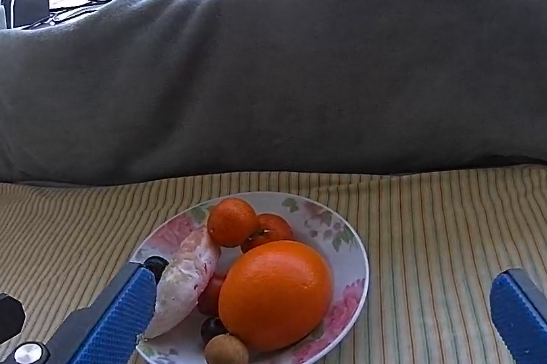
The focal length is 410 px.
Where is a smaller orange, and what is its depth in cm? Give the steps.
Pixel: (231, 221)
Opposite edges: (211, 238), (250, 205)
Apparent size = sqrt((250 - 211)^2 + (238 - 205)^2) = 51 px
True size ≈ 3.6 cm
Distance = focal length * true size / apparent size = 410 * 3.6 / 51 = 28.9 cm
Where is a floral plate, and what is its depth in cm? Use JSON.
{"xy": [176, 354], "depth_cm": 22.2}
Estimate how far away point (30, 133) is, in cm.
37.7
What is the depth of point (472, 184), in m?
0.356
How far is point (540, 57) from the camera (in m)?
0.320
